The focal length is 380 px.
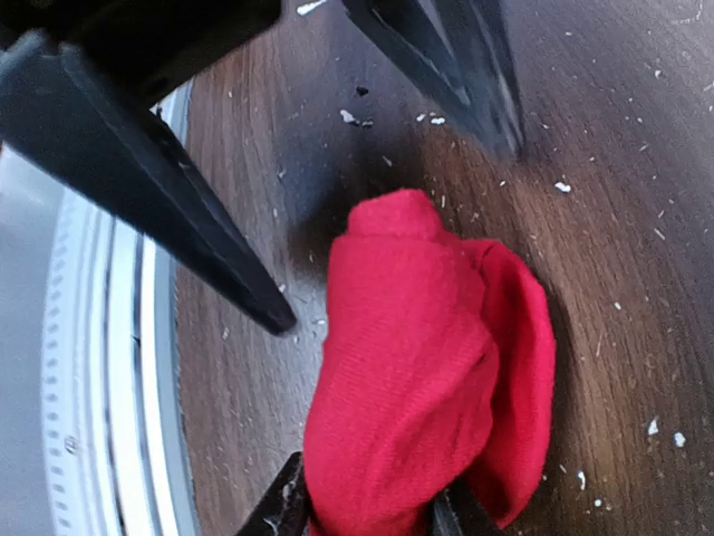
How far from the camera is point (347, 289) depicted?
7.1 cm

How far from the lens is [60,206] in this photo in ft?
0.76

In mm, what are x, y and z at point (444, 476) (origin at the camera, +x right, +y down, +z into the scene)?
(15, 39, 62)

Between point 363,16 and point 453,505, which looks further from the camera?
point 363,16

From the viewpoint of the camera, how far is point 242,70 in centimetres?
18.5

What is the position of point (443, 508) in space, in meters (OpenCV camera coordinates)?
(0.017, 0.050, 0.065)

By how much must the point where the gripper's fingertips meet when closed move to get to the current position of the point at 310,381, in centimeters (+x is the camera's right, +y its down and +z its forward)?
(-1.8, -1.8, 2.4)

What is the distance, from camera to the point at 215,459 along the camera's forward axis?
120 mm

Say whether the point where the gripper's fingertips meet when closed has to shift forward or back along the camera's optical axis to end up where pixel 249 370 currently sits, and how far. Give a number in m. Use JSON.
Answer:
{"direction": "forward", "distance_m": 0.034}

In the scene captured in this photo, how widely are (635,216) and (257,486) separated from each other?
149 millimetres

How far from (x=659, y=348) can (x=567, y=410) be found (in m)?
0.03

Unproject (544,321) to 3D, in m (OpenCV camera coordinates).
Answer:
(0.045, 0.014, 0.085)

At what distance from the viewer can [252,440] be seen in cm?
11.7

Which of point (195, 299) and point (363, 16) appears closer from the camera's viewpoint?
point (363, 16)

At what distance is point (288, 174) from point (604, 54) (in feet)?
0.44

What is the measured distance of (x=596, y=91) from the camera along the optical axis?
10.7 centimetres

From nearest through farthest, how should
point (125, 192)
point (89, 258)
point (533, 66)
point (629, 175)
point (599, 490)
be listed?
1. point (125, 192)
2. point (599, 490)
3. point (629, 175)
4. point (533, 66)
5. point (89, 258)

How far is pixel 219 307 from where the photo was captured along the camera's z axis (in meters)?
0.14

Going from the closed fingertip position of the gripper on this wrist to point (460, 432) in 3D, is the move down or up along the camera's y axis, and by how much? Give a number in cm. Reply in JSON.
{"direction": "up", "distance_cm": 2.4}

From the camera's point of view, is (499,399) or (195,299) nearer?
(499,399)

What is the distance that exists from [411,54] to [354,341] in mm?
79

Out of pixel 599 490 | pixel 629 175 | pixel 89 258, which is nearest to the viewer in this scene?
pixel 599 490

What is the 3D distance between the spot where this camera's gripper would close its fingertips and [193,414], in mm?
77

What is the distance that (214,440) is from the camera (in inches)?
4.83

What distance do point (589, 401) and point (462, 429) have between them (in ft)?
0.15

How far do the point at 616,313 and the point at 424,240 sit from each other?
6.4 centimetres

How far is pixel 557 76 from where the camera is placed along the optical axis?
114 mm
